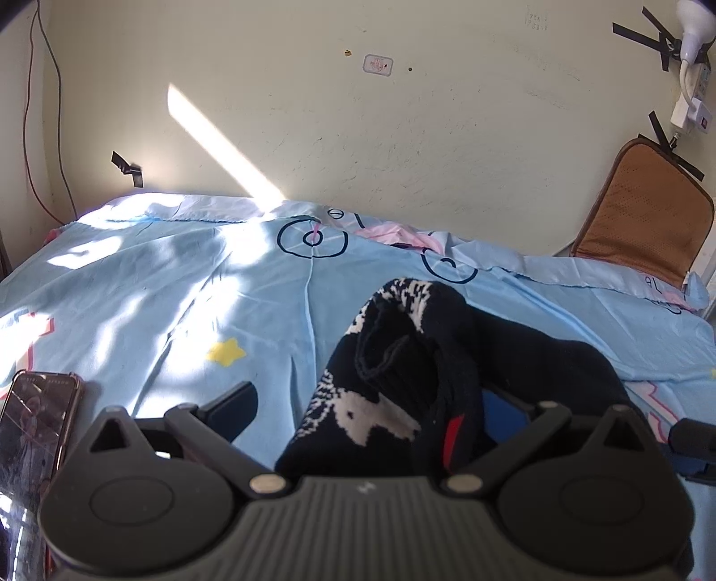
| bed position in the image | [157, 291] |
